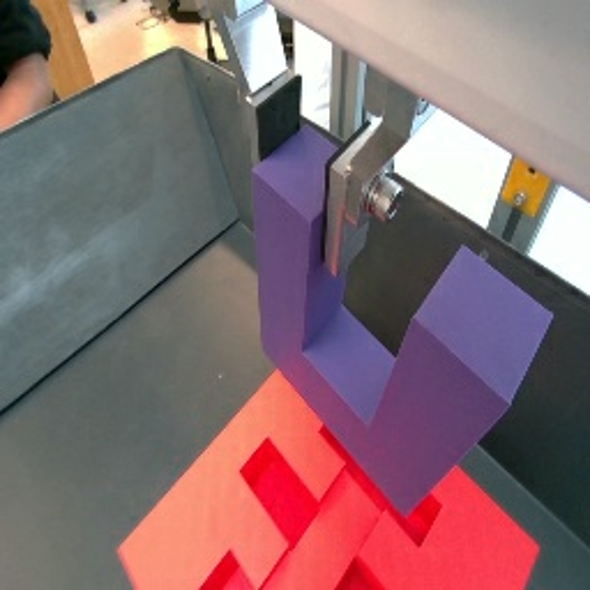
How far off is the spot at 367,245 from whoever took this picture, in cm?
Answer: ~39.8 centimetres.
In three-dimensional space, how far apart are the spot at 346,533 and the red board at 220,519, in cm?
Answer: ~10.3 centimetres.
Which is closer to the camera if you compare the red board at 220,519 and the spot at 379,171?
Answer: The spot at 379,171.
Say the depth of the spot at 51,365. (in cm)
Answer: ~42.6 centimetres.
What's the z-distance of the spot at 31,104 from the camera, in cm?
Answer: ~74.5 centimetres.
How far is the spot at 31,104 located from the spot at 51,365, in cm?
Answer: ~54.6 centimetres.
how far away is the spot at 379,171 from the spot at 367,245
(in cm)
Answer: ~29.6 centimetres.
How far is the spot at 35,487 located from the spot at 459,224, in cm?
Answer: ~45.7 centimetres.
